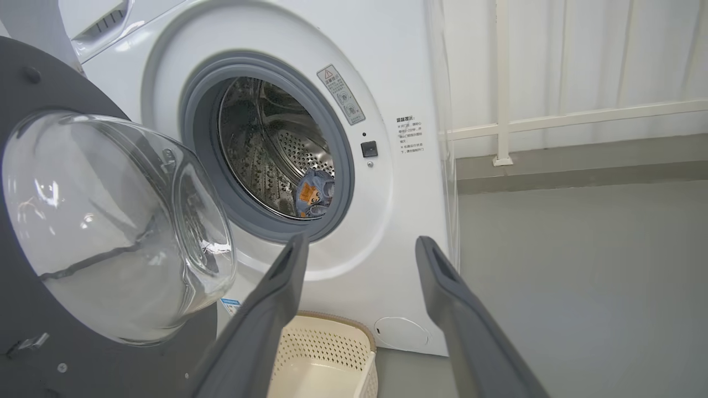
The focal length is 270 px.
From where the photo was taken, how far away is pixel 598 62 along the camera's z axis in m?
0.916

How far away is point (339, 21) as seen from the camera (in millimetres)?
309

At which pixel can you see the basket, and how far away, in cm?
(326, 353), 58.1 cm

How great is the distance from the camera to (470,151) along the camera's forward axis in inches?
45.89

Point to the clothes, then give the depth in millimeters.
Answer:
(312,193), 577 millimeters

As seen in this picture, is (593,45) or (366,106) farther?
(593,45)

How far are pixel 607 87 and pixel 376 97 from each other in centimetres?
110.3

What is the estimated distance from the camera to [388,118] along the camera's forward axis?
342 millimetres

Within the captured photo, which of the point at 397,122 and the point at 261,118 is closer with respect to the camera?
the point at 397,122

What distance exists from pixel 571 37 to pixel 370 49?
1010 millimetres

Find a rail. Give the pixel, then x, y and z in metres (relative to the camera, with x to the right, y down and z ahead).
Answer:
(580, 116), at (0.858, -0.304, 1.010)

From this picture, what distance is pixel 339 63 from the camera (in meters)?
0.340

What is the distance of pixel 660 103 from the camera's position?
2.991 feet

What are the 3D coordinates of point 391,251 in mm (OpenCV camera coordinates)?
(61, 87, 440)

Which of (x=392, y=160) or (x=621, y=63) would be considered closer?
(x=392, y=160)

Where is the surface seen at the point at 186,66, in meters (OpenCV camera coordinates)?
(-0.254, -0.199, 0.408)

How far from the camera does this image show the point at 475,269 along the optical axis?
74.5cm

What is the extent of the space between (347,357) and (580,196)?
97.0 centimetres

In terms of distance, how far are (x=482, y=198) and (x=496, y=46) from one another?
1.811 feet

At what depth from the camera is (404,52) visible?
0.999 ft
